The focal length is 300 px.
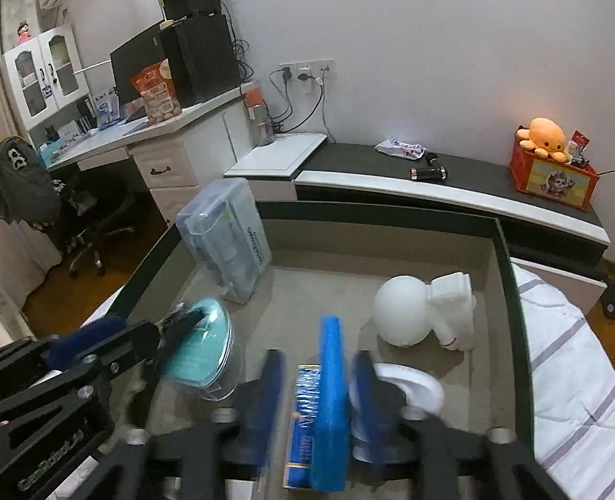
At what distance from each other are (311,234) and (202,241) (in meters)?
0.10

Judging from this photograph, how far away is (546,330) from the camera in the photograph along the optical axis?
0.17 metres

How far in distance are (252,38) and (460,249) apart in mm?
1298

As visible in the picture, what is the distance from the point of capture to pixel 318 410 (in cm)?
13.6

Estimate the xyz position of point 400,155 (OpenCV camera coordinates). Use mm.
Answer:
(356, -375, 1073)

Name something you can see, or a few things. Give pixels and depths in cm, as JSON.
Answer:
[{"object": "tray", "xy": [504, 264], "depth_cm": 16.9}, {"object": "blue block", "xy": [331, 389], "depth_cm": 14.3}]

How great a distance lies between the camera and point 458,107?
94.5 centimetres

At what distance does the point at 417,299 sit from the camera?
168mm

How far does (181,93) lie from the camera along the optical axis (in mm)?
957

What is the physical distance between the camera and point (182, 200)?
1.09m

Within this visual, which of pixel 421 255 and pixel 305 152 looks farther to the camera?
pixel 305 152

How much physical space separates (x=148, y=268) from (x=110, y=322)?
3.50 inches

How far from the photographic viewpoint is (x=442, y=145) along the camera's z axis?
1.08m

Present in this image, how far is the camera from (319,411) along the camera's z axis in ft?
0.45

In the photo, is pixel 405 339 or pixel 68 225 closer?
pixel 405 339

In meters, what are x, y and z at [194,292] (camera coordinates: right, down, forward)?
(-0.105, 0.038, 0.261)

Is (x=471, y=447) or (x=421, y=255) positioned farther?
(x=421, y=255)

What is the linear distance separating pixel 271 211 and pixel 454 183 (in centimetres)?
85.4
